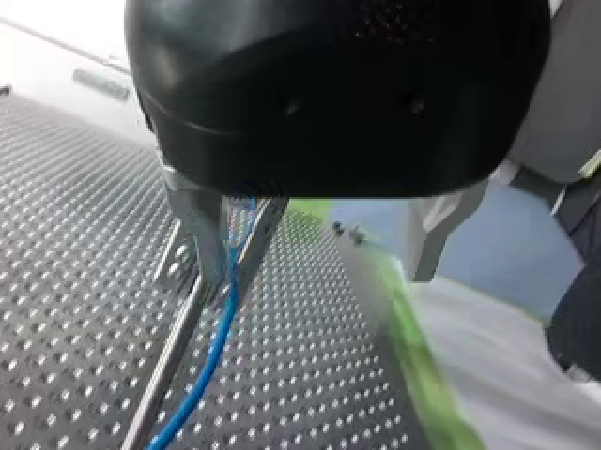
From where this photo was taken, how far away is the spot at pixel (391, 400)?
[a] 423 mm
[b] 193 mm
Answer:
a
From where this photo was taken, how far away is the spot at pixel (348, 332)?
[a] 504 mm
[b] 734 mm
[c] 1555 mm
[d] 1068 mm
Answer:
a
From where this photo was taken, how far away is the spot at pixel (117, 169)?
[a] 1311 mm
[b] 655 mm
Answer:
b
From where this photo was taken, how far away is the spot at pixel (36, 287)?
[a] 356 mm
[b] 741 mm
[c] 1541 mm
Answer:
a
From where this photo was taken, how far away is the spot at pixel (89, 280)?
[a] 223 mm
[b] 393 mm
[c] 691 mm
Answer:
b
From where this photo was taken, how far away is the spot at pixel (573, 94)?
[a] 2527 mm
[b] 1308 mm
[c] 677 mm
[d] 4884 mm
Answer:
b
